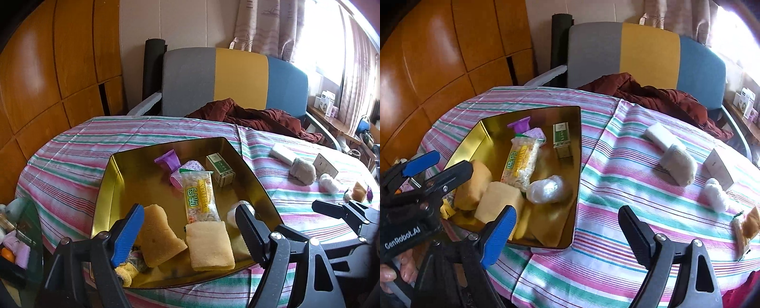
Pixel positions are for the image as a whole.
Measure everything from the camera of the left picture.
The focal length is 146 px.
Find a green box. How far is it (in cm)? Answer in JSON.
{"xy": [219, 169], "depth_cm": 28.8}
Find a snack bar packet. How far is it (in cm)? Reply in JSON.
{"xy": [200, 196], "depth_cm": 23.1}
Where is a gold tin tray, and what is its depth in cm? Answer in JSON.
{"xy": [133, 184], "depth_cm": 30.3}
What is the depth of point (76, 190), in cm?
28.5
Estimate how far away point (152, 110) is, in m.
1.029
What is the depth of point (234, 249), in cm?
19.6
